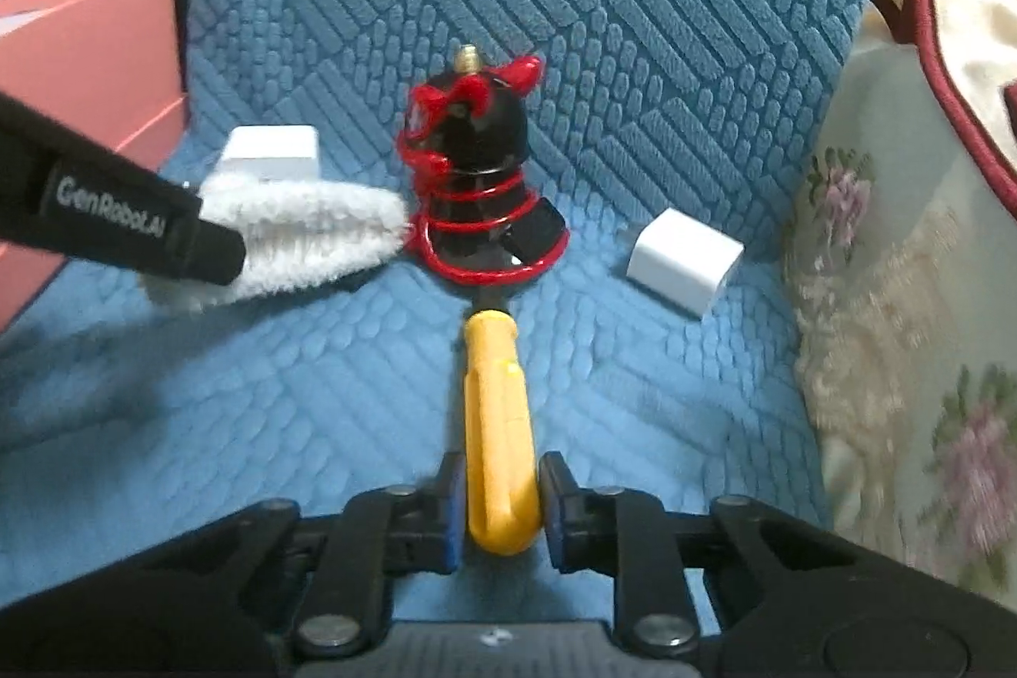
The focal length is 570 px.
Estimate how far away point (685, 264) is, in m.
0.25
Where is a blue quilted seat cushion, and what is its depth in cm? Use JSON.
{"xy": [258, 407], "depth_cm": 18.8}
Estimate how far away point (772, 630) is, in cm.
5.3
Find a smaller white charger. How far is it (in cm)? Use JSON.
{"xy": [680, 262], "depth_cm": 24.7}
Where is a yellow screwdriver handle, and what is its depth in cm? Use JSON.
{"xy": [496, 422], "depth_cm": 15.3}
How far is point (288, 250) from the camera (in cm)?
19.7
